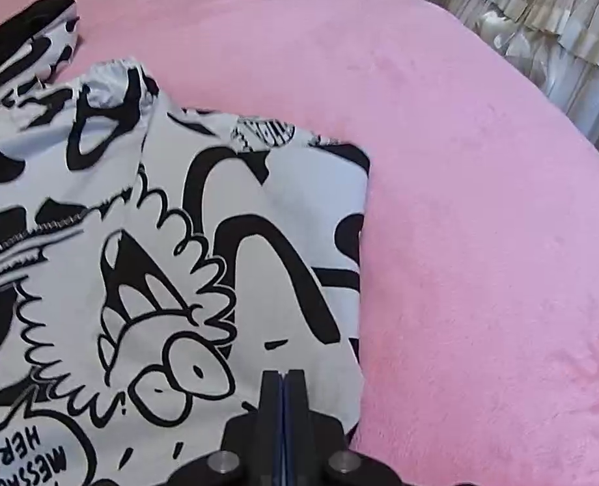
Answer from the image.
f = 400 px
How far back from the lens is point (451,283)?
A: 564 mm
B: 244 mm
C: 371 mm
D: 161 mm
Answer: D
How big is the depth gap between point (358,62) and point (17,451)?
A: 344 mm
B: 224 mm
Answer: B
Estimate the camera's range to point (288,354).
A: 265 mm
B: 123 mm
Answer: B
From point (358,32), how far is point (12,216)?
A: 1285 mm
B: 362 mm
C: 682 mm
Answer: B
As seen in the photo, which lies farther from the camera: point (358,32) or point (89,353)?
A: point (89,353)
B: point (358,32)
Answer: B
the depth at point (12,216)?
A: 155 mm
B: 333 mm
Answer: A
